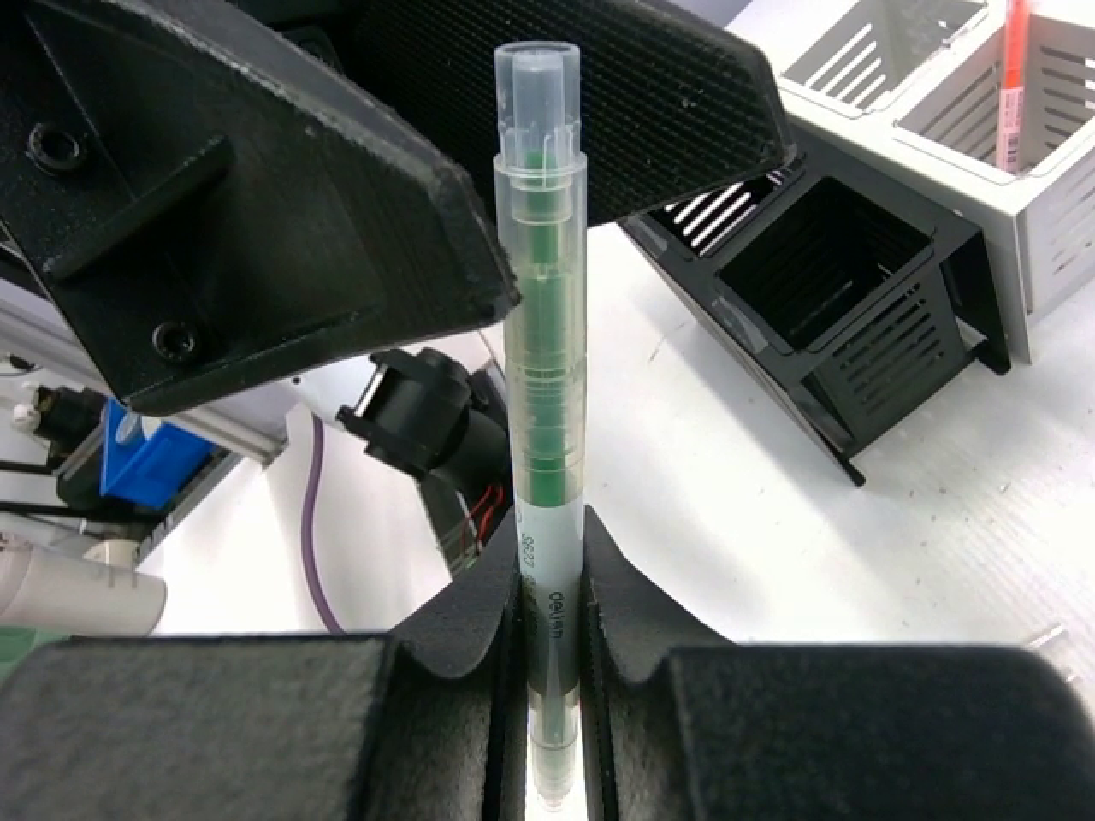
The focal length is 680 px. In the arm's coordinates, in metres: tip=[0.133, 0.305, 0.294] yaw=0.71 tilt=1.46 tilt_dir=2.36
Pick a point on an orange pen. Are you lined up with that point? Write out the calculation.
Orange pen: pixel (1010, 132)
Going straight down, the gripper lands at: (554, 501)
Error right in the image ≈ 0.144 m
Error up in the image ≈ 0.235 m
Image right, in the arm's axes = (cos(yaw), sin(yaw)) = (cos(0.71), sin(0.71)) = (0.758, 0.652)
Image up, in the arm's axes = (-sin(yaw), cos(yaw)) = (-0.652, 0.758)
Move = error right × image right + error up × image up = 0.144 × (0.758, 0.652) + 0.235 × (-0.652, 0.758) = (-0.044, 0.272) m
New position = tip + move = (0.133, 0.305) + (-0.044, 0.272) = (0.089, 0.577) m
Distance to move = √((-0.044)² + 0.272²) = 0.276 m
Lined up (within 0.02 m)? 0.276 ≥ 0.02, so no
